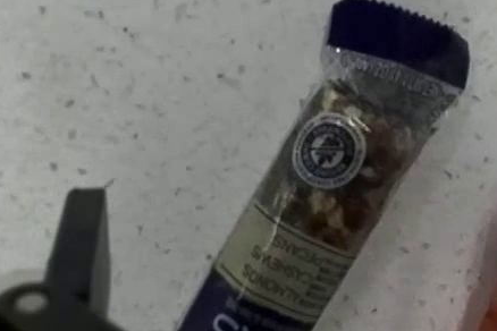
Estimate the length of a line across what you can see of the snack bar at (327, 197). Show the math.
Physical size ~ 3.4 cm
Edges: (268, 169), (378, 222)
Apparent size = sqrt((378 - 268)**2 + (222 - 169)**2) = 122 px
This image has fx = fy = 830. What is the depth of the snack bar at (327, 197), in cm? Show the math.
Distance from the camera = focal length * physical size / apparent size = 830 * 3.4 / 122 = 23.1 cm
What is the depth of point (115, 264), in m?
0.24
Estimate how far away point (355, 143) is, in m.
0.22
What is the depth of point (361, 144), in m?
0.22
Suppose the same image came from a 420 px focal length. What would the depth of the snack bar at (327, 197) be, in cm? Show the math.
Distance from the camera = focal length * physical size / apparent size = 420 * 3.4 / 122 = 11.7 cm
